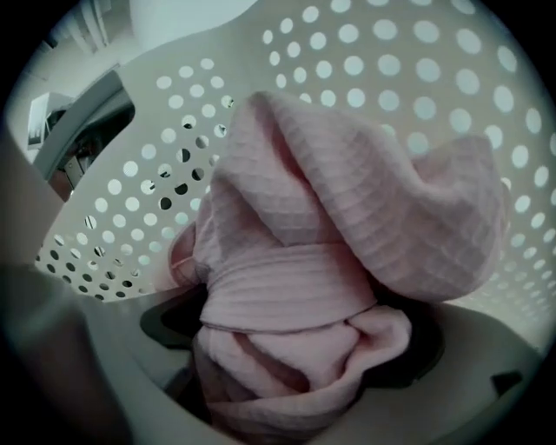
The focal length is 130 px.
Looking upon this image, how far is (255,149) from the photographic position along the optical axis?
7.1 cm

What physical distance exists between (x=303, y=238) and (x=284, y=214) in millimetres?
17

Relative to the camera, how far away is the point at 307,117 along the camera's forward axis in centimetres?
6.6

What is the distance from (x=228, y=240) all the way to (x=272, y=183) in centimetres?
4.4

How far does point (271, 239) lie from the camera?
0.243ft

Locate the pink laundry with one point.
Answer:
(347,225)

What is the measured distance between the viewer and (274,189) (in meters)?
0.07

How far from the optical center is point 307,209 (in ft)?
0.23

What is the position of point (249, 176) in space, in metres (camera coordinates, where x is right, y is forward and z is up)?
(-0.017, 0.070, 0.026)

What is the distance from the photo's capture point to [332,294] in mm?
58

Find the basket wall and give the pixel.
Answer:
[130,200]

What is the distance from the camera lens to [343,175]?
0.07 metres

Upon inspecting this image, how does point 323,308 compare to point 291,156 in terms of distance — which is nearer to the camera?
point 323,308

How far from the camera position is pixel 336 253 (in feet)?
0.23

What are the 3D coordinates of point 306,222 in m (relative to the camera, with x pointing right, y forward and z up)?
(0.014, 0.070, 0.000)

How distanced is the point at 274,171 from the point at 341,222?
0.05 meters
